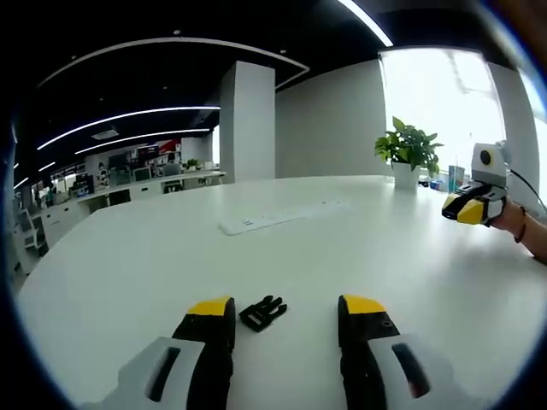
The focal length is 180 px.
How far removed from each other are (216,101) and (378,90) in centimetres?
363.7

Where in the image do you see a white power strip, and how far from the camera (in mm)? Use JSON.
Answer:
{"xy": [282, 215], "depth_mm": 327}

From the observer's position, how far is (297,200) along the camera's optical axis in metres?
0.439

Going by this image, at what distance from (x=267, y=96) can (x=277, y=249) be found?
2903 millimetres

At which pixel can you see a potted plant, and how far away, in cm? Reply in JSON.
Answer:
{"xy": [410, 154], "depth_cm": 64.3}

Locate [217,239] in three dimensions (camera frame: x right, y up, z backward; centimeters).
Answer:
(-8.7, -3.4, -23.3)

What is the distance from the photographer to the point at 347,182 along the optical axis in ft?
2.568

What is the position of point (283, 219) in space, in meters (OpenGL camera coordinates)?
(0.002, -0.009, -0.303)

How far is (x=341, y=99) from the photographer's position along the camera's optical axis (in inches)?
88.12

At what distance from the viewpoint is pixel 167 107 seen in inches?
131.67

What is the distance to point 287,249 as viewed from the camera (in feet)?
0.679

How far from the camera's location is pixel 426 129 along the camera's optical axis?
57.93 inches

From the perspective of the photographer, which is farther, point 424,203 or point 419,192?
point 419,192

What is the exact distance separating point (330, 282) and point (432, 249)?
16.6cm

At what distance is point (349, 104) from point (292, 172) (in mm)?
1638

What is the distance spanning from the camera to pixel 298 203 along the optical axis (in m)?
0.404

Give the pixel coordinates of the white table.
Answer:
(128, 256)

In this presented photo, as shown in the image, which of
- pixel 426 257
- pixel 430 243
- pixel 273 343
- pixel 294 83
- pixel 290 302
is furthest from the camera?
pixel 294 83

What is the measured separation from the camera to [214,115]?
4487 mm

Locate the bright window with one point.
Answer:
(440, 94)

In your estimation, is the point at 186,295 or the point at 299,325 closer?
the point at 299,325
